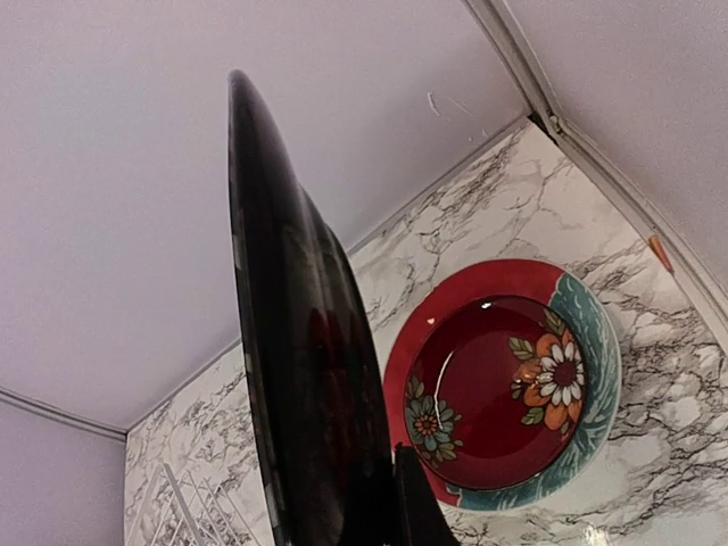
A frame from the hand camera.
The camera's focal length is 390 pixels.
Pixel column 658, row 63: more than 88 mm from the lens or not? Yes
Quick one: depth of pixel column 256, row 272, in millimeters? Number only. 63
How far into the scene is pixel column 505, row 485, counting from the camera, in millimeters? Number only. 247
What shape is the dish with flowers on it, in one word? Round
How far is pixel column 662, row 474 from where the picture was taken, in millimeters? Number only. 194
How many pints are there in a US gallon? There are eight pints in a US gallon.
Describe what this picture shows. A glossy dark object is seen edge-on in front of a flowered dish lying on a white marble-patterned surface with pale walls around it.
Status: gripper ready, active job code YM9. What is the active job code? The code is YM9.
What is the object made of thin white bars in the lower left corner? It looks like part of a wire rack.
